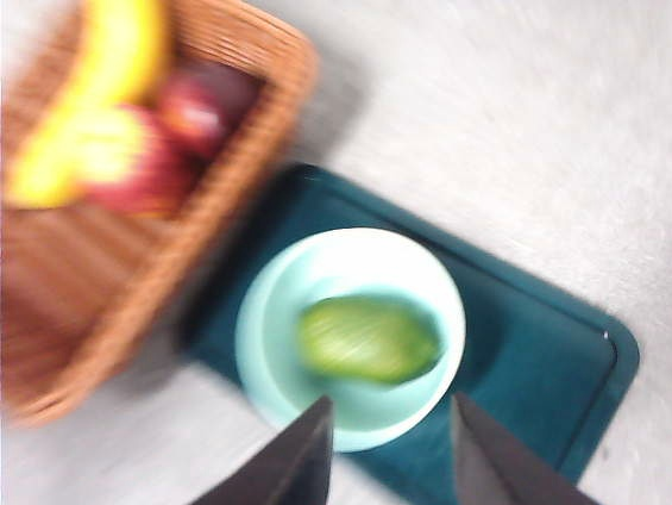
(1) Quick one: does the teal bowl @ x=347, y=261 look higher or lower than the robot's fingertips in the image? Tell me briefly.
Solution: In the image, the teal bowl @ x=347, y=261 appears higher than the robot's fingertips.
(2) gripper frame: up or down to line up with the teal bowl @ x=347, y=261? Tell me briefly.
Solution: It's down in the gripper's frame.
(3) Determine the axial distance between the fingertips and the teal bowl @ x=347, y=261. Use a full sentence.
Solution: In the pointing direction, the distance still to close between the jaws and the teal bowl @ x=347, y=261 is 202 mm.
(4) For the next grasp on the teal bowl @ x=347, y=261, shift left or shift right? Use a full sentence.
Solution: From the hand's current position, the teal bowl @ x=347, y=261 is to the left.
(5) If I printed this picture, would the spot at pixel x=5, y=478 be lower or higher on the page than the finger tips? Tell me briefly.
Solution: In the picture, the spot at pixel x=5, y=478 appears lower than the finger tips.
